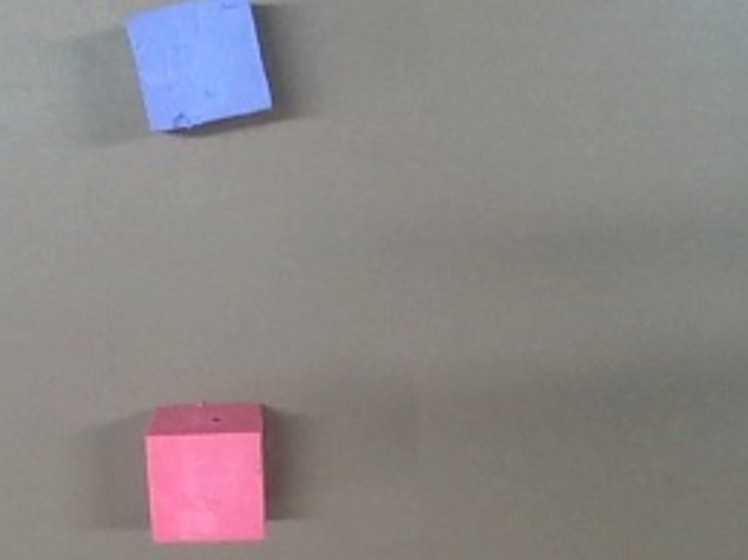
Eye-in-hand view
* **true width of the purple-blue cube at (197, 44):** 6.0 centimeters
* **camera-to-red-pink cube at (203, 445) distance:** 58.6 centimeters
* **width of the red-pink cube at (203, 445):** 5.9 centimeters
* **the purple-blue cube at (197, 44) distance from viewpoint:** 55.1 centimeters
